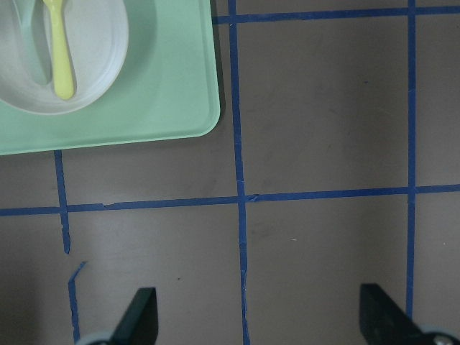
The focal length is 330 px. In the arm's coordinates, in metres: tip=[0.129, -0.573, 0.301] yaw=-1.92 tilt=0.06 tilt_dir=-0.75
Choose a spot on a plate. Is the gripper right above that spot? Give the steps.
Plate: at (96, 23)
Spot straight below the gripper: (237, 206)
Error right in the image ≈ -0.172 m
Error up in the image ≈ 0.241 m
Image right, in the arm's axes = (cos(yaw), sin(yaw)) = (cos(-1.92), sin(-1.92)) = (-0.342, -0.940)
Image up, in the arm's axes = (-sin(yaw), cos(yaw)) = (0.940, -0.342)
Move = error right · image right + error up · image up = -0.172 · (-0.342, -0.940) + 0.241 · (0.940, -0.342) = (0.285, 0.079) m
Goal = tip + move = (0.129, -0.573) + (0.285, 0.079) = (0.414, -0.494) m
Length of the move = √(0.285² + 0.079²) = 0.296 m
Lined up (within 0.02 m)? 0.296 ≥ 0.02, so no
